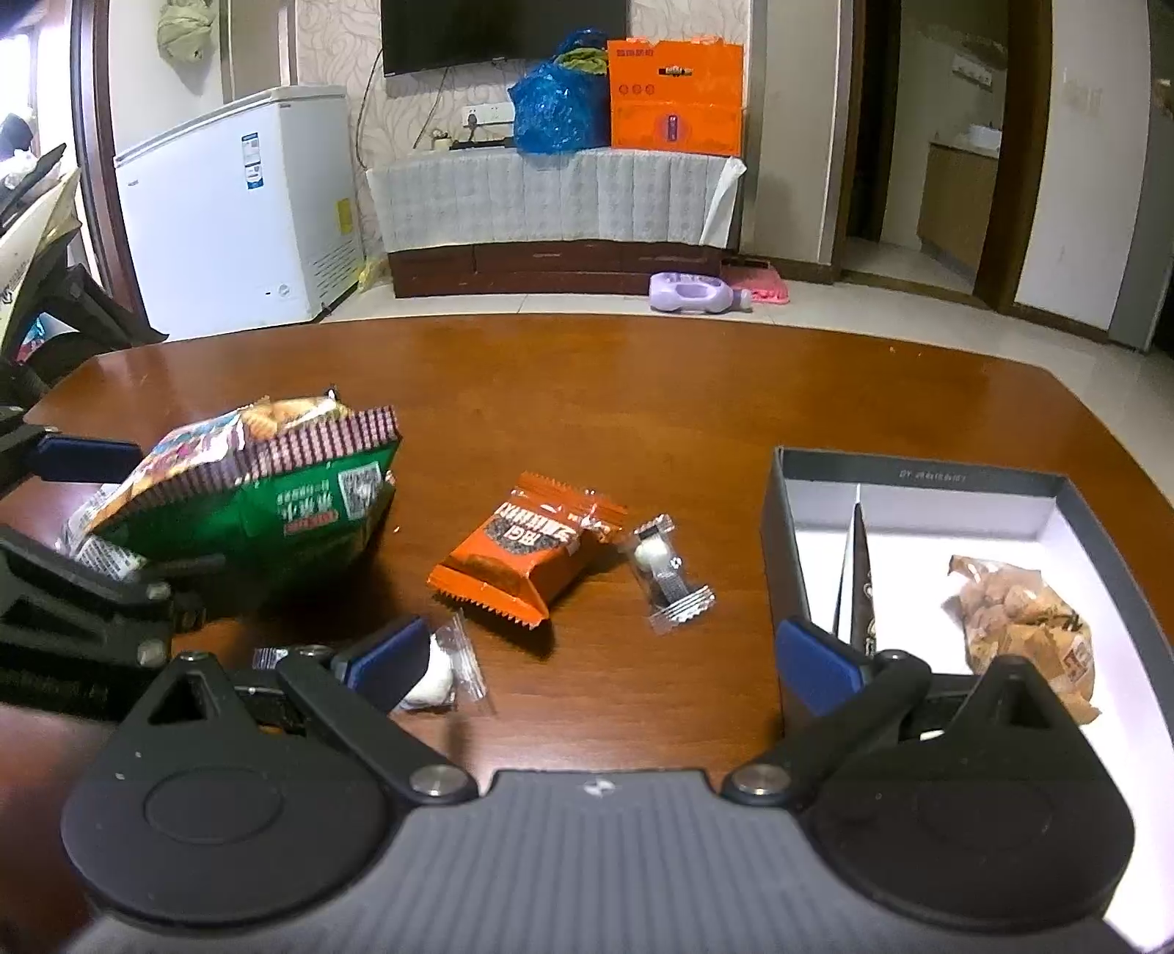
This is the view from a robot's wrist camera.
Operator: width of the orange snack pack @ (552,528)?
Robot: 4.7 cm
Operator: Depth-wise, the orange snack pack @ (552,528) or the box @ (674,91): which comes first?
Robot: The orange snack pack
Operator: If I'm looking through this camera, how far away is the small white candy @ (434,697)?
Robot: 19.2 cm
